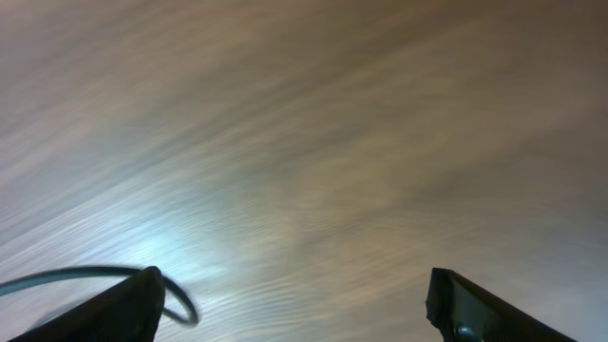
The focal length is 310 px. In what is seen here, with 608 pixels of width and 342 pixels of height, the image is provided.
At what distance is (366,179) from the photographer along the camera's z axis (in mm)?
205

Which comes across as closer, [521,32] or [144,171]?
[521,32]

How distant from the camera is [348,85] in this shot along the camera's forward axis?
0.698 ft

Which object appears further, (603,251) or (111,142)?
(111,142)

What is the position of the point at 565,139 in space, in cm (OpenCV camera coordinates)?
(15.6, -1.8, 18.0)

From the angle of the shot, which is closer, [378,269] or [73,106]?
[378,269]

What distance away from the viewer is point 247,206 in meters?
0.223

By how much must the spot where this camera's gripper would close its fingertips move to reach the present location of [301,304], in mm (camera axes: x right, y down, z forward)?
(1, 56, 114)

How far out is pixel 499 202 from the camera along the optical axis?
0.608ft

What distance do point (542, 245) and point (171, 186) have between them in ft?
0.826

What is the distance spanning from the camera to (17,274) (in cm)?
26.9

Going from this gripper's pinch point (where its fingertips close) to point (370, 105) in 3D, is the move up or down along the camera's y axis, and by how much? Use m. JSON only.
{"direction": "up", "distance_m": 0.078}

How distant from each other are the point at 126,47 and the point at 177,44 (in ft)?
0.161

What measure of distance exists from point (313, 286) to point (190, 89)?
0.174 meters

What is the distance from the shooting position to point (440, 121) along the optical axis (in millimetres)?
197

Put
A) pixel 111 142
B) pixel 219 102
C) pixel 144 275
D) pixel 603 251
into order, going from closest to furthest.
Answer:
pixel 144 275
pixel 603 251
pixel 219 102
pixel 111 142

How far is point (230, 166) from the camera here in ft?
0.750

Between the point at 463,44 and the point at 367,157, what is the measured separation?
95mm

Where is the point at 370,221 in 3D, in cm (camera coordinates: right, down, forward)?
(4.5, 3.4, 20.2)

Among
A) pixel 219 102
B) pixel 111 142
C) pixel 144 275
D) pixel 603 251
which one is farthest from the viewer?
pixel 111 142

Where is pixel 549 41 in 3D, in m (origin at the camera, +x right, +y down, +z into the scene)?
(0.151, -0.079, 0.186)

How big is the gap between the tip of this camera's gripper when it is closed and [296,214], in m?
0.119

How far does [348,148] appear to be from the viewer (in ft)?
0.687

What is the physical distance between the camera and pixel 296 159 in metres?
0.217

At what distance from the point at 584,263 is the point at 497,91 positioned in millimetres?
110

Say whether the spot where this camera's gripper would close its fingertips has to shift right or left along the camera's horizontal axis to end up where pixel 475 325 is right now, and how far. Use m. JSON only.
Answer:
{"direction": "right", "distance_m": 0.042}

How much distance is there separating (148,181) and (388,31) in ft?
0.693
